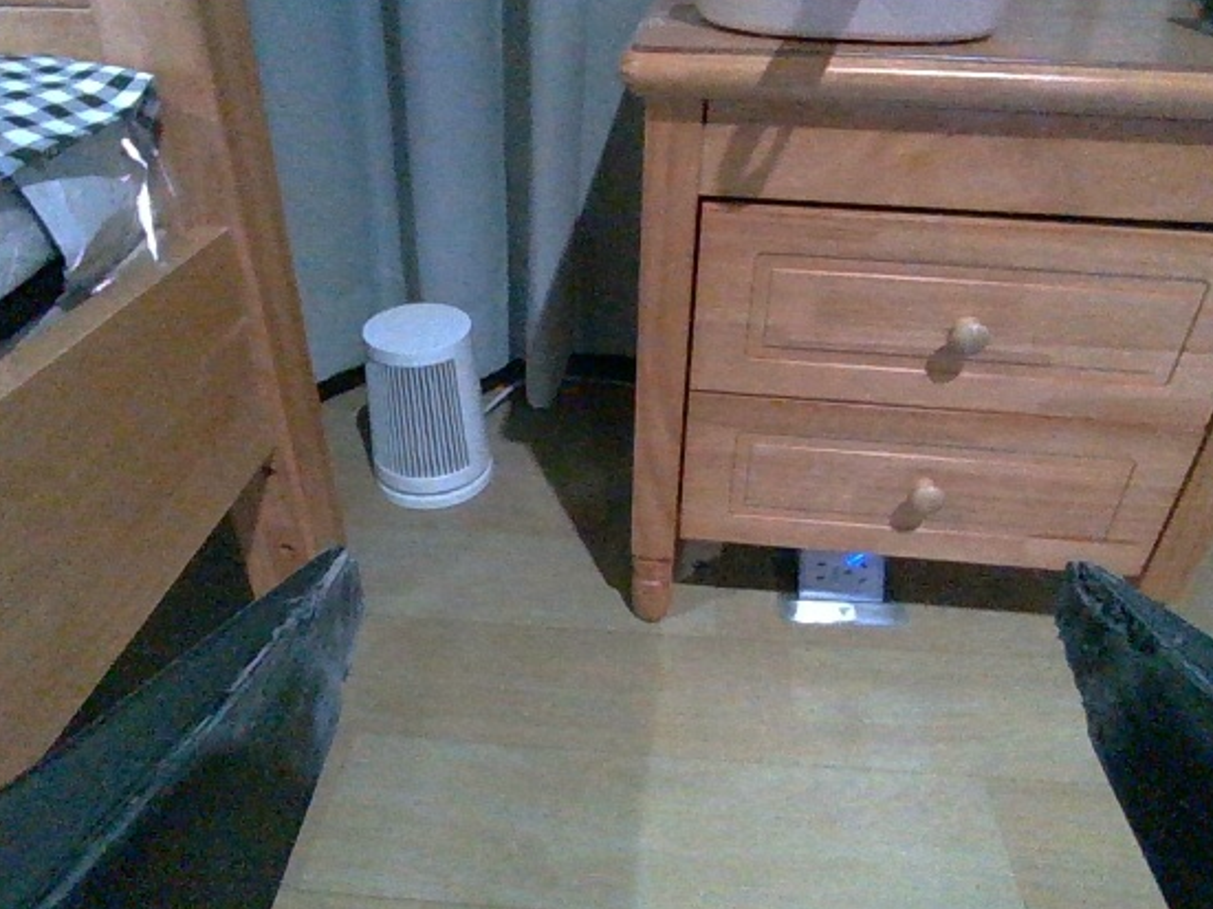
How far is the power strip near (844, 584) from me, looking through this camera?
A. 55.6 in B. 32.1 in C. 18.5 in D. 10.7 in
B.
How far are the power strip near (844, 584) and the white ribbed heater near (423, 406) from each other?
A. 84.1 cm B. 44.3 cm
B.
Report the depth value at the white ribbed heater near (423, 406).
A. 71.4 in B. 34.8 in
B.
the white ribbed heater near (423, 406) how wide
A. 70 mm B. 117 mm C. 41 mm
B.
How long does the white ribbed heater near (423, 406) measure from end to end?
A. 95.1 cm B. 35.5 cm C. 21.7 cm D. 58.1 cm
C.
